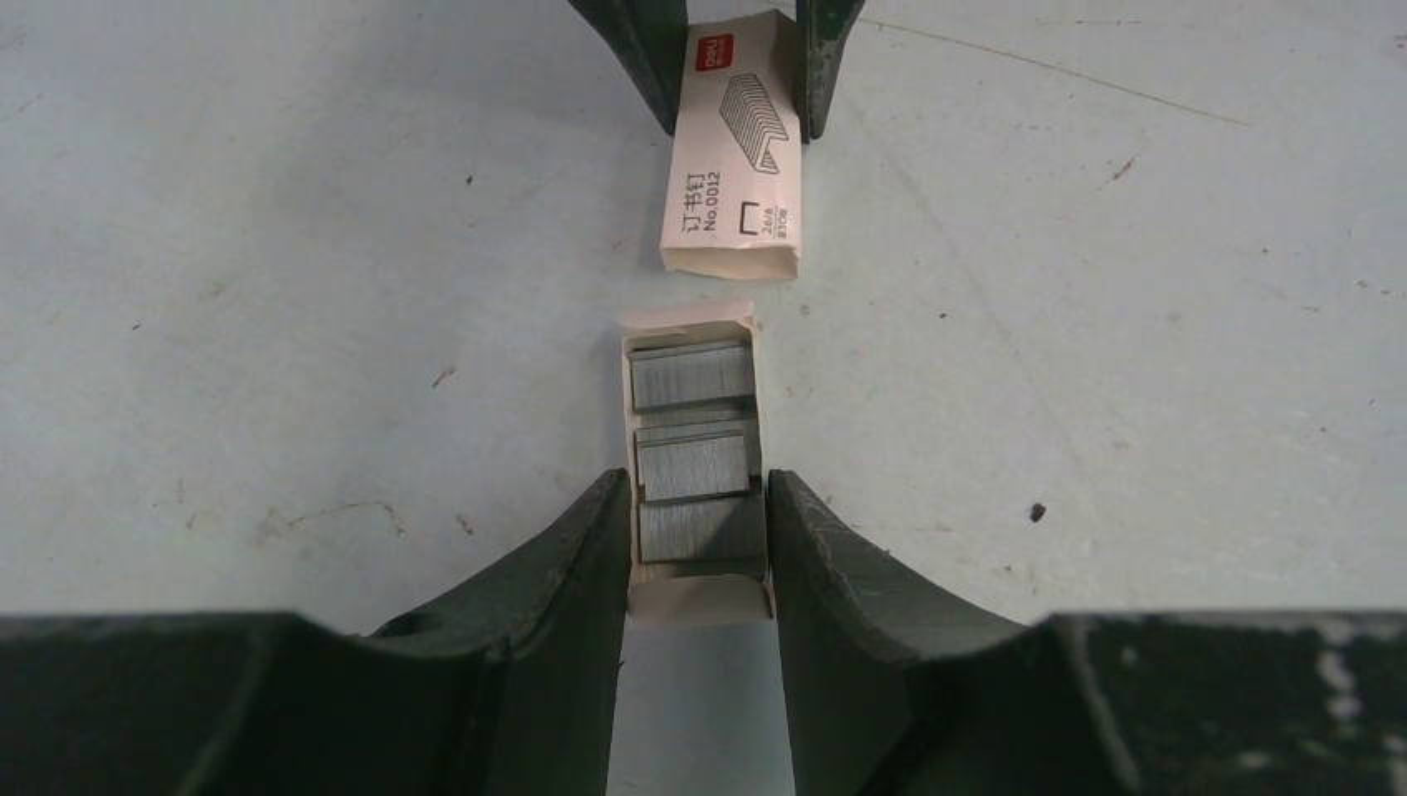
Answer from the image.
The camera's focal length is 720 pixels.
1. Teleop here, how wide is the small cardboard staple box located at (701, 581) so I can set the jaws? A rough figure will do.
1 inch
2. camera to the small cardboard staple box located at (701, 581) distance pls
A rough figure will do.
6 inches
